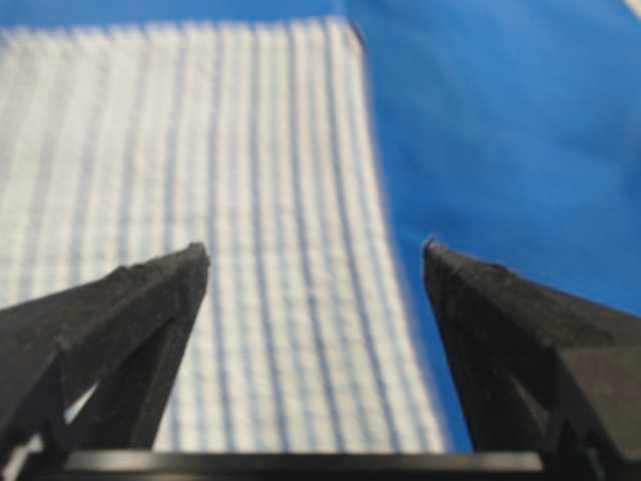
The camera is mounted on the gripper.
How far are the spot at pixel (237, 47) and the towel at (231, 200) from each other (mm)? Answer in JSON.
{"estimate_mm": 142}

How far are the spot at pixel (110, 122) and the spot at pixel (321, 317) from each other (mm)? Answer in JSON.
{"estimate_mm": 199}

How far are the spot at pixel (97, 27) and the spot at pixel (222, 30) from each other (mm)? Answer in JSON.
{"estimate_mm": 94}

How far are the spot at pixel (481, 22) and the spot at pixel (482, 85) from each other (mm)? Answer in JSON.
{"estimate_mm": 73}

